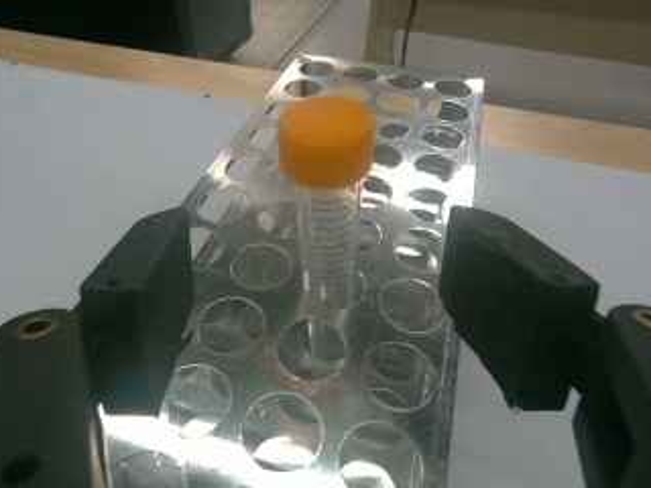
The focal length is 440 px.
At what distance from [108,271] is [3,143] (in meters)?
0.310

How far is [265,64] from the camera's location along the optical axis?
1989mm

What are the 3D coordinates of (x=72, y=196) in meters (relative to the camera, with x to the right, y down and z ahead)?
(-0.160, -0.030, 0.265)

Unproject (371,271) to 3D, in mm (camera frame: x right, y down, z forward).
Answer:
(14, 9, 140)

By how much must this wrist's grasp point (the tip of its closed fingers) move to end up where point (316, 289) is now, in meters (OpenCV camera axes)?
(-0.002, 0.007, 0.016)

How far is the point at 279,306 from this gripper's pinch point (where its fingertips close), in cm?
2.3

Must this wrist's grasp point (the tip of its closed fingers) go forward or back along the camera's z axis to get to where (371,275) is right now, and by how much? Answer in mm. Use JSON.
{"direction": "forward", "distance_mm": 26}

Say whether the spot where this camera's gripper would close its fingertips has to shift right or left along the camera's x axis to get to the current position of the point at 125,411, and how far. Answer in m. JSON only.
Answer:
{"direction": "left", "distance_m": 0.034}

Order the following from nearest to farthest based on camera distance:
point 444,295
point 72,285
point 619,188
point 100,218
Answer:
point 444,295 → point 72,285 → point 100,218 → point 619,188

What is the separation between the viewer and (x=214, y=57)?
5.541 feet

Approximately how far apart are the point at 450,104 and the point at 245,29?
1.948 m

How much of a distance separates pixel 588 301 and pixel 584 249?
21.7 centimetres

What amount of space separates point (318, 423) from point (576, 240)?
222 mm

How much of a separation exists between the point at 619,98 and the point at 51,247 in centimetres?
219.4

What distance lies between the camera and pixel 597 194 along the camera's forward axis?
29.9 cm

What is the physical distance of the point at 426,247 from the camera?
149 mm

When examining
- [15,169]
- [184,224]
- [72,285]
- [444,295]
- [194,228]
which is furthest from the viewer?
[15,169]

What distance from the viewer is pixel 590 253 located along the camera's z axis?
26.1 centimetres

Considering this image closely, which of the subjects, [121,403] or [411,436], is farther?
[411,436]

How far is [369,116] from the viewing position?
0.313 ft

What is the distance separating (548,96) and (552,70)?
0.892 feet

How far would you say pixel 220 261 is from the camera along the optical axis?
0.140m

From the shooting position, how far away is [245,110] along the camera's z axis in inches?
13.51

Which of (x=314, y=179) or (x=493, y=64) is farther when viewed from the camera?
(x=493, y=64)

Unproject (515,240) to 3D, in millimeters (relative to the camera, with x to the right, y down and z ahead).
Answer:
(35, -1, 86)

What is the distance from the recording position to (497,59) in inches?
82.02

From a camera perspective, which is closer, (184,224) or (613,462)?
(613,462)
